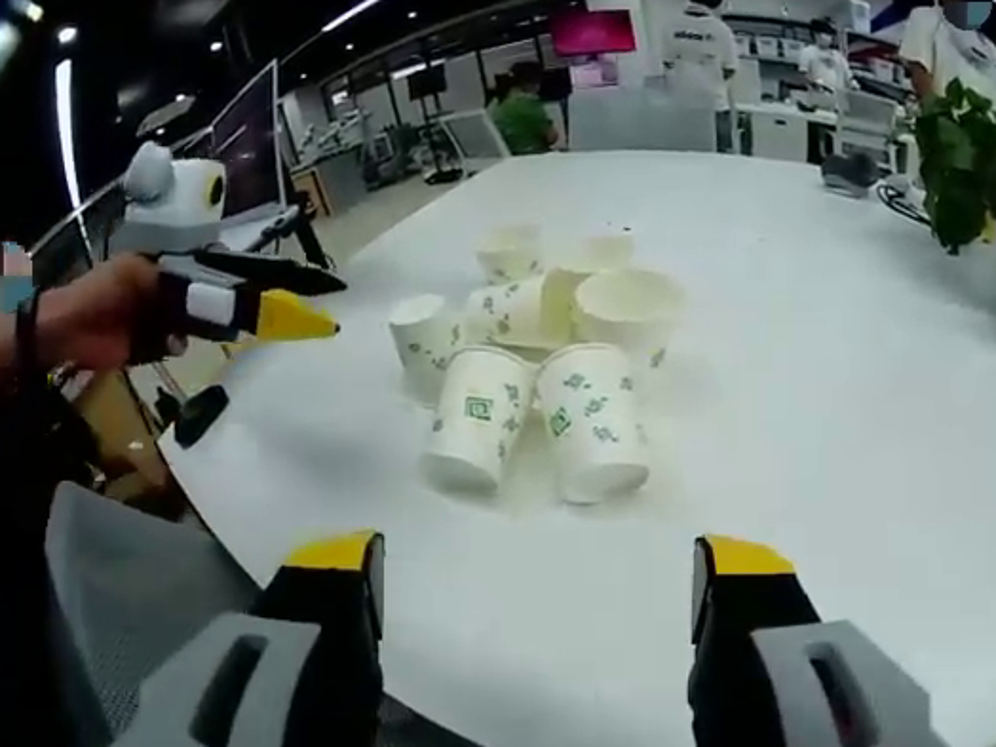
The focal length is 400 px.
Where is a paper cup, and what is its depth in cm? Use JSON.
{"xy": [586, 381], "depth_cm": 24.2}
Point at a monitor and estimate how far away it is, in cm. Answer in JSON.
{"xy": [599, 29], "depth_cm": 215.6}
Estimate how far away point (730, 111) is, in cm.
208.2
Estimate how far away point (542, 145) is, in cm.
193.3
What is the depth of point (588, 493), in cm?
22.8
